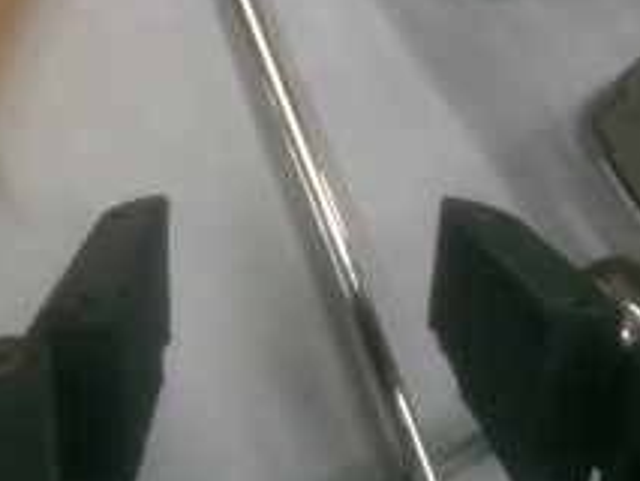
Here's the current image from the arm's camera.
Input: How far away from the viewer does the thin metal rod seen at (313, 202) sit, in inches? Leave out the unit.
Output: 5.8
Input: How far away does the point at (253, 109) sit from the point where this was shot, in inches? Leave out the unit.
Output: 5.9
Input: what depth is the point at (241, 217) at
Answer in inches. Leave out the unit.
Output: 5.7
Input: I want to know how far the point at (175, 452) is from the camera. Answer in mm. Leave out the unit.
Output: 134
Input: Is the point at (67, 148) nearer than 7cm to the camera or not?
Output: no
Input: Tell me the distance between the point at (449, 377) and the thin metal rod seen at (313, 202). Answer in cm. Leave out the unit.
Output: 4.7
